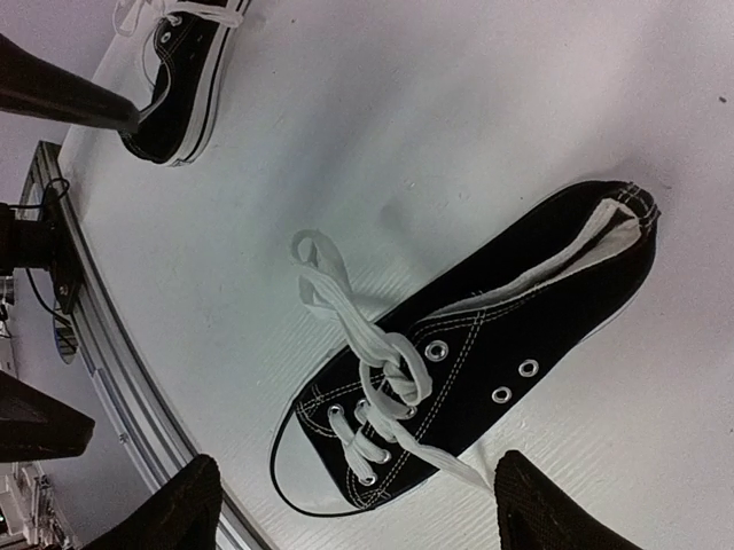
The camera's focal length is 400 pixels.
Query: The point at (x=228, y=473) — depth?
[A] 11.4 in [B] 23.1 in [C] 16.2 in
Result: A
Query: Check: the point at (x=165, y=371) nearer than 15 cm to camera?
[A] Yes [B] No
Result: B
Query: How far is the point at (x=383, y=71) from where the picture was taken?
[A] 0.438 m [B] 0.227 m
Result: B
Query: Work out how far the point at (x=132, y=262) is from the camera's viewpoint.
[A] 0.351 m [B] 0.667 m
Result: A
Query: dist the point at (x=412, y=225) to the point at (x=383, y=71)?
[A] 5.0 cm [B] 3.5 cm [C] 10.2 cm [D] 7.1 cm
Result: C
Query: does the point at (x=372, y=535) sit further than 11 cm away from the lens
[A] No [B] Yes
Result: B
